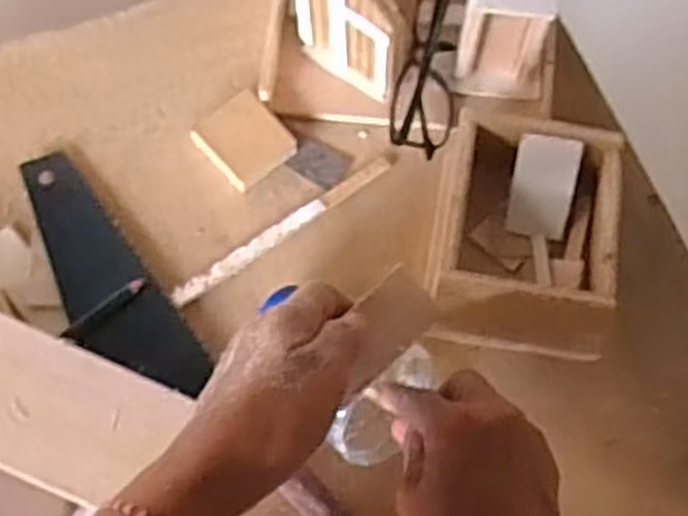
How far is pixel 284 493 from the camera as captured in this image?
422 mm

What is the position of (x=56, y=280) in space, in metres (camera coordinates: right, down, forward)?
(-0.161, 0.013, 0.494)

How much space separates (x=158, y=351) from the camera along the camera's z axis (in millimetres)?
471

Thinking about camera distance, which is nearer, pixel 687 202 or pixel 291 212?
pixel 291 212

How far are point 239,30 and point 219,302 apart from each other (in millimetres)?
186

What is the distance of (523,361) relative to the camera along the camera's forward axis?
1.571 feet

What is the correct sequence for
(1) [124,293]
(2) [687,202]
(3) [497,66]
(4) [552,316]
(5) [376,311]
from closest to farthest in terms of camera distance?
1. (5) [376,311]
2. (4) [552,316]
3. (1) [124,293]
4. (3) [497,66]
5. (2) [687,202]

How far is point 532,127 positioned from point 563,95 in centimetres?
8.4

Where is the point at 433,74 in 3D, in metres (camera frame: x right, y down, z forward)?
(0.055, -0.113, 0.535)

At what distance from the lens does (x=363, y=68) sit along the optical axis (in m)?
0.53

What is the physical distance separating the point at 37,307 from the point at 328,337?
21.2cm

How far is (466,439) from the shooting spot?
358mm

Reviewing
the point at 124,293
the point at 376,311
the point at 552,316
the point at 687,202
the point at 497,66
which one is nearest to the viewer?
the point at 376,311

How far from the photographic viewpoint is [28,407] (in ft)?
1.44

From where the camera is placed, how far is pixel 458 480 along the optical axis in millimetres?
352

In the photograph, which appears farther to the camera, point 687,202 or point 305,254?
point 687,202

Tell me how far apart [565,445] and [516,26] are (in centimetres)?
24.2

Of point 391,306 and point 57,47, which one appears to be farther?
point 57,47

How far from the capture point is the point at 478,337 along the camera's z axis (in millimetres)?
479

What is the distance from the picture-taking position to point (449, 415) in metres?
0.37

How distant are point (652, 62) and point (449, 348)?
1.19m

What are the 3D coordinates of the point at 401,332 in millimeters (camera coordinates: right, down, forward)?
(25, 33, 384)

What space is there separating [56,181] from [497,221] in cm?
26.1
